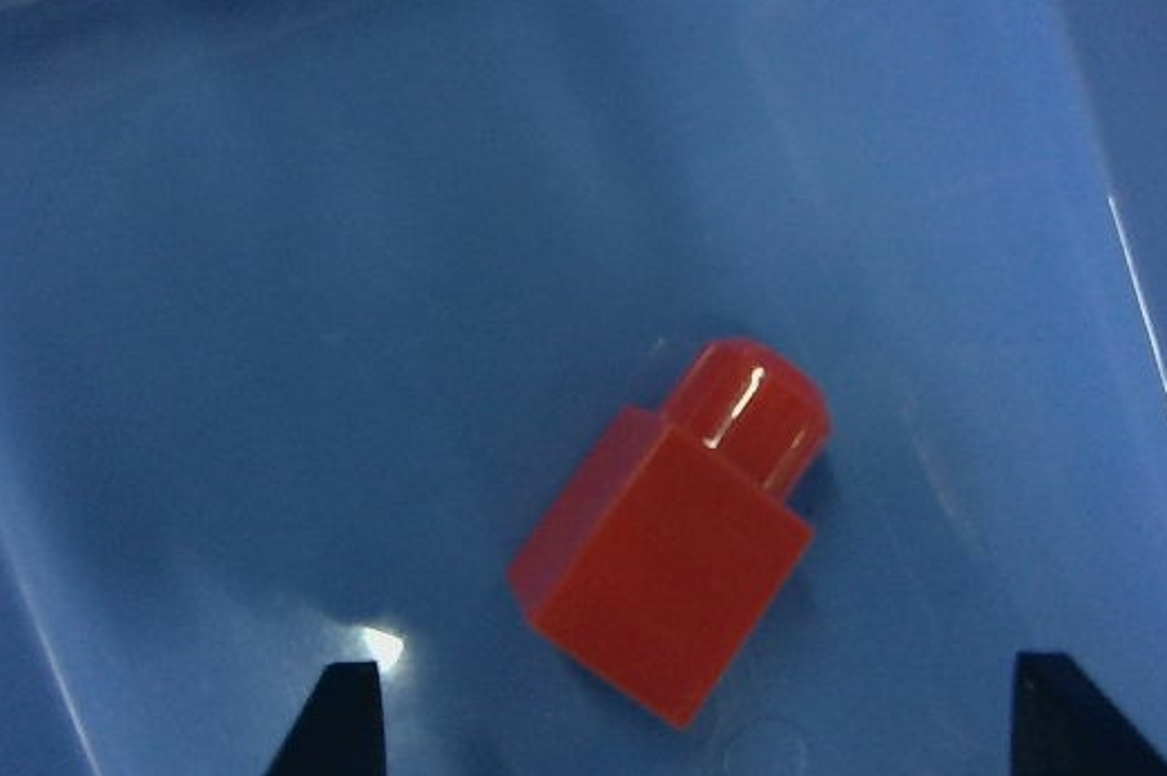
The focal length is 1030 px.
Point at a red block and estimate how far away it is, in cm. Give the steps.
Position in the image: (672, 540)
Edges: (585, 666), (787, 364)
Span in pixels = √((787 − 585)² + (666 − 364)²) = 363 px
True span ≈ 5.8 cm
Depth = focal length × true span / span in pixels = 1030 × 5.8 / 363 = 16.5 cm
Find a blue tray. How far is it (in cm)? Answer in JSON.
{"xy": [360, 121], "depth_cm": 17.8}
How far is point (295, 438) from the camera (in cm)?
17.6
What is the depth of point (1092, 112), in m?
0.204
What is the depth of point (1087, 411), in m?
0.207
